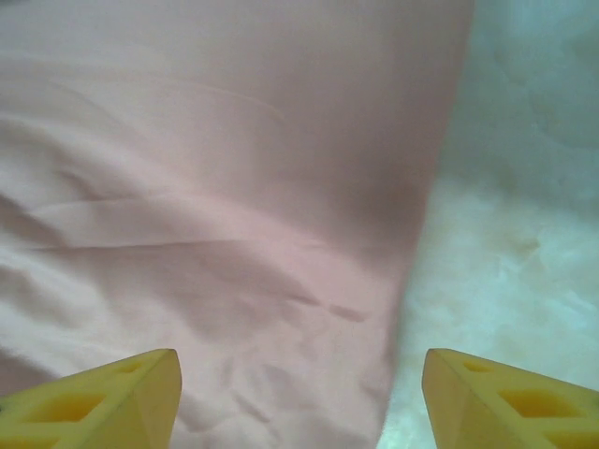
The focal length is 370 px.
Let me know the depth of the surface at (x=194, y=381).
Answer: It's about 20 centimetres away.
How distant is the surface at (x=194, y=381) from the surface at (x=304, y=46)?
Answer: The distance is about 18 centimetres.
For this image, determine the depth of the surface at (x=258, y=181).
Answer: About 19 centimetres from the camera.
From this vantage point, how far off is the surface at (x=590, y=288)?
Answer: That's 16 centimetres.
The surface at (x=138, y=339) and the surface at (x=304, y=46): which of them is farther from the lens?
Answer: The surface at (x=138, y=339), by depth.
